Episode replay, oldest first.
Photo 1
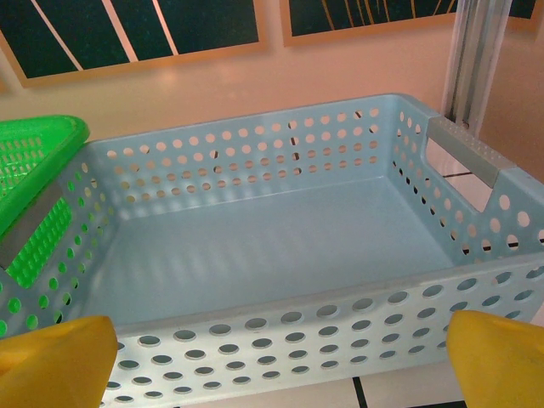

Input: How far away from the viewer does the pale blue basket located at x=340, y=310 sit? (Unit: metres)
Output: 0.135 m
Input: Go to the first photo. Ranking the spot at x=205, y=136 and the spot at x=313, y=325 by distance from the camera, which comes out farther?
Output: The spot at x=205, y=136
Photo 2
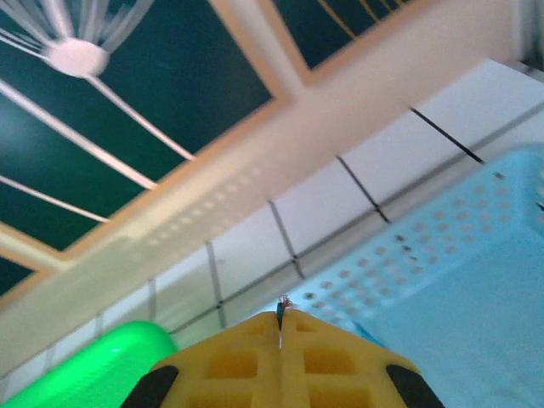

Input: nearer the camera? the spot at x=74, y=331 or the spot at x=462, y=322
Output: The spot at x=462, y=322
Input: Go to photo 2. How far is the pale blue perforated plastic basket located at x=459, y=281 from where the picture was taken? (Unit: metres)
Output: 0.254 m
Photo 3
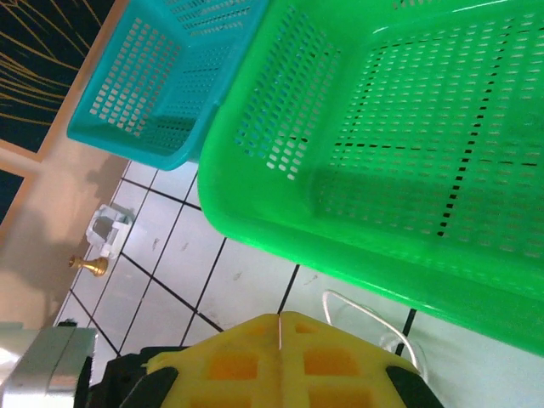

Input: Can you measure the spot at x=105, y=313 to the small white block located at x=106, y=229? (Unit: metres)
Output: 0.117 m
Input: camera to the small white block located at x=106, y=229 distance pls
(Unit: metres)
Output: 0.486 m
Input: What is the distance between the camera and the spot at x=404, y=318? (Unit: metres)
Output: 0.221 m
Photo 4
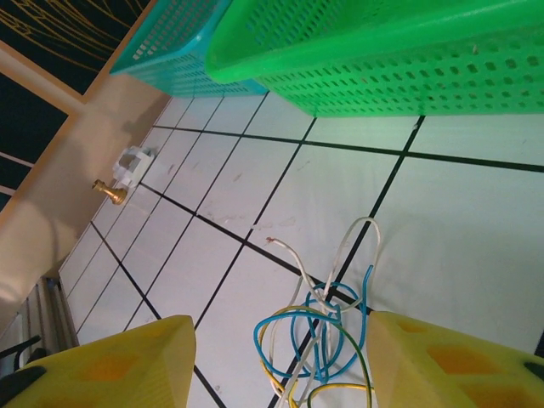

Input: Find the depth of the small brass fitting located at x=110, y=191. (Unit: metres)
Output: 0.511 m
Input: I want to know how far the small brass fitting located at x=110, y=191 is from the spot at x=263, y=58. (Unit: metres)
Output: 0.410 m
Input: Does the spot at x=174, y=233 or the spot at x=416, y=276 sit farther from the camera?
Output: The spot at x=174, y=233
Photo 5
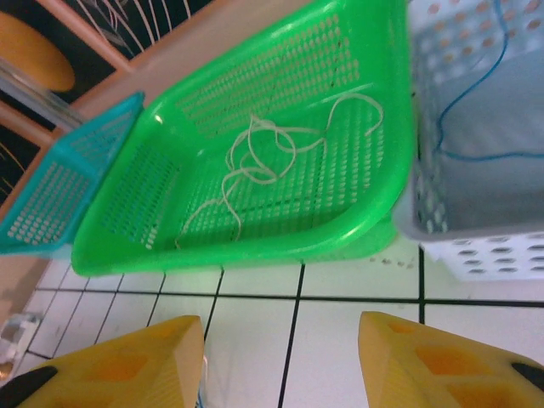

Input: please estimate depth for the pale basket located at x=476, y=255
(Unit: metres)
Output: 0.173 m
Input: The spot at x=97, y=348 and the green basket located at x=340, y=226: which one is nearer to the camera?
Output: The spot at x=97, y=348
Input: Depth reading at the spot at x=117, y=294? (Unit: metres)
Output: 0.455 m
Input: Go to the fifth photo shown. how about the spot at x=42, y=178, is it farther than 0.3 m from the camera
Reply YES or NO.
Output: YES
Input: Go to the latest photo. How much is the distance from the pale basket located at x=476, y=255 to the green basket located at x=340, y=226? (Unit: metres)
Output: 0.072 m
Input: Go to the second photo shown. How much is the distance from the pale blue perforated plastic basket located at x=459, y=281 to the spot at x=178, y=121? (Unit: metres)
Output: 0.284 m
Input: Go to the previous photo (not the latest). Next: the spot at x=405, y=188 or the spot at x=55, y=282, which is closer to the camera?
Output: The spot at x=405, y=188
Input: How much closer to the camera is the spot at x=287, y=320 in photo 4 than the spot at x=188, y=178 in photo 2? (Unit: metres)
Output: 0.157 m
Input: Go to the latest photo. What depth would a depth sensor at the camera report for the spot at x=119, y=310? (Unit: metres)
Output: 0.435 m
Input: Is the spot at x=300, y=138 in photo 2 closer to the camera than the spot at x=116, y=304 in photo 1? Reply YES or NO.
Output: NO
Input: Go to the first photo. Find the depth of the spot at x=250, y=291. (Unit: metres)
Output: 0.238 m
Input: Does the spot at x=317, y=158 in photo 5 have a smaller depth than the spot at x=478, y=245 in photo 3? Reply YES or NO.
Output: NO
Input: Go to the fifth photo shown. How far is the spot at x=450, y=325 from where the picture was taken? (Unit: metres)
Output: 0.208 m
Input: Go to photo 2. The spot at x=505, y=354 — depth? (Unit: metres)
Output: 0.217 m
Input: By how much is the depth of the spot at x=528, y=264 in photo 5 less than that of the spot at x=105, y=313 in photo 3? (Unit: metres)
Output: 0.279 m
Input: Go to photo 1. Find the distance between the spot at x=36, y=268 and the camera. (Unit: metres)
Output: 0.211 m
